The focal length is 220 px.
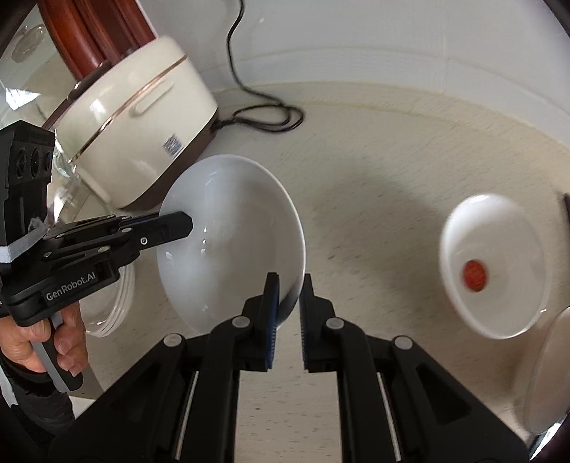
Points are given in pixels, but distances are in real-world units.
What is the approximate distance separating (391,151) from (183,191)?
0.226 metres

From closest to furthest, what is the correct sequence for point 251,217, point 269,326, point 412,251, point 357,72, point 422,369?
point 422,369, point 269,326, point 251,217, point 412,251, point 357,72

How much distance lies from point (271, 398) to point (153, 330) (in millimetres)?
157

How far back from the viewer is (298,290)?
105 mm

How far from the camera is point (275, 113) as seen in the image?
1.121 feet

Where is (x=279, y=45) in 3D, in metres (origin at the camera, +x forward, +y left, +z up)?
(0.263, 0.010, 0.292)

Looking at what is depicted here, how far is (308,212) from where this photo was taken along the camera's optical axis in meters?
0.226

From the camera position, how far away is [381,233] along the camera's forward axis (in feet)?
0.623

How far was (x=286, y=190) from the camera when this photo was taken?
0.819 ft

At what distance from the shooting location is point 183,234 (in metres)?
0.145

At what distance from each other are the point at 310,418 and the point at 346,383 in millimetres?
132

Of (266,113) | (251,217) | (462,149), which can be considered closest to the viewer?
(251,217)

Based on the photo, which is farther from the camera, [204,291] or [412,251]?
[412,251]

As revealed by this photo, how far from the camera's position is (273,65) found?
11.92 inches

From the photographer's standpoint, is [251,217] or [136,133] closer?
[251,217]

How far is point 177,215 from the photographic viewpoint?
0.140m

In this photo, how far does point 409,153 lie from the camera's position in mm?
222

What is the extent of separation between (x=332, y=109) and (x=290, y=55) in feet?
0.380

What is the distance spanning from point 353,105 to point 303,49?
11.9cm

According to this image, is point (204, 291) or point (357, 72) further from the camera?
point (357, 72)

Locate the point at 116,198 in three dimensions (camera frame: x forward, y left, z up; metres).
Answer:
(0.259, 0.250, 0.047)

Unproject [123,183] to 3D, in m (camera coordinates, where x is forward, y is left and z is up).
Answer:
(0.247, 0.225, 0.065)

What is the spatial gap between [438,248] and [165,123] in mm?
354
